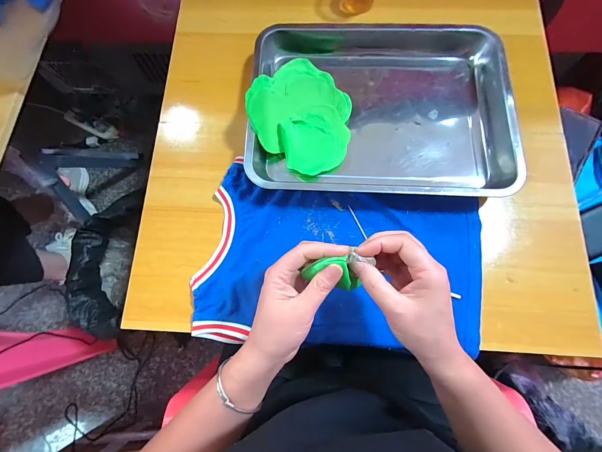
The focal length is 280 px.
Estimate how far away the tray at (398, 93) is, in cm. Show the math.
Endpoints: (247, 125), (520, 133)
True span ~ 39.8 cm
Span in the image = sqrt((520 - 247)**2 + (133 - 125)**2) = 273 px
Depth = focal length * true span / span in the image = 280 * 39.8 / 273 = 40.8 cm
